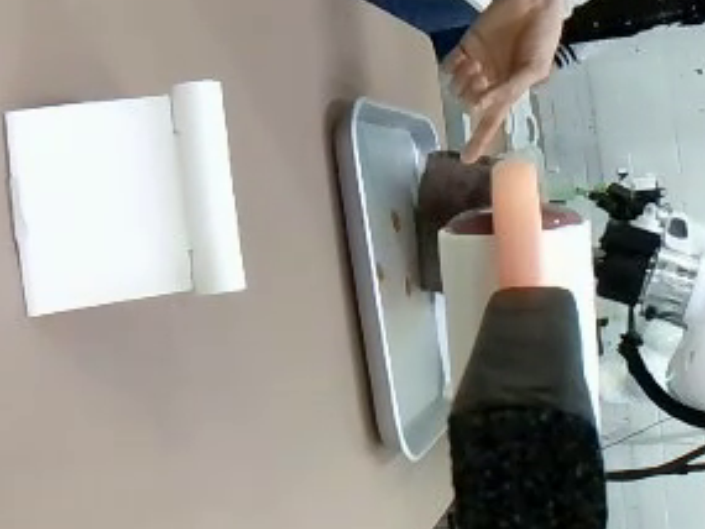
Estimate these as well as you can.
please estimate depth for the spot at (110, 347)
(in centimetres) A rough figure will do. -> Looks like 49 cm.
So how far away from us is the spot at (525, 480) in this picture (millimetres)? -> The spot at (525, 480) sits about 95 mm away.
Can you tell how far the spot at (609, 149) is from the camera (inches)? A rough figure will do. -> Close to 139 in.
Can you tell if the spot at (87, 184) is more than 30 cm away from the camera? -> Yes
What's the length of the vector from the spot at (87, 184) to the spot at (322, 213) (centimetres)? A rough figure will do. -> roughly 37 cm
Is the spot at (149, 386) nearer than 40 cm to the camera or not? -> No
